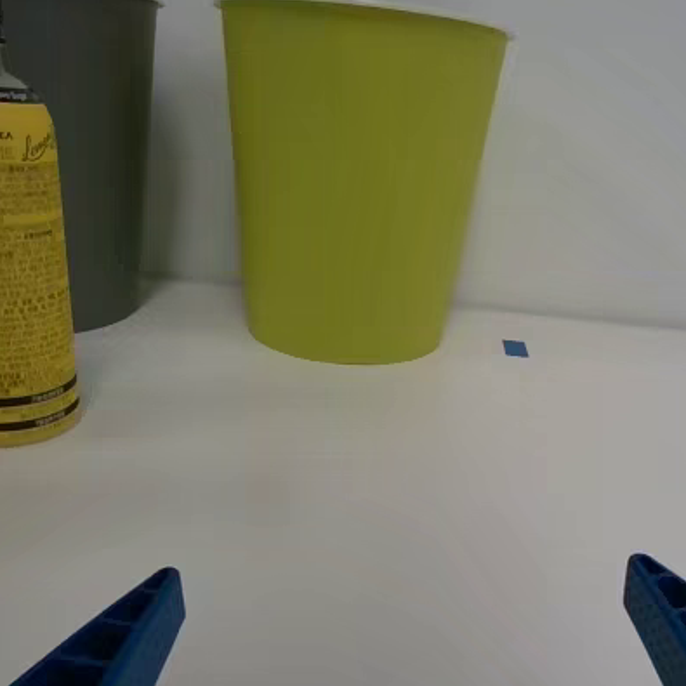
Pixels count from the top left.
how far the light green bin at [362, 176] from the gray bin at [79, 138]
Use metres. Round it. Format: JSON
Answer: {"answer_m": 0.19}
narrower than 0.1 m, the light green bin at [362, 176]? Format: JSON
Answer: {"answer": false}
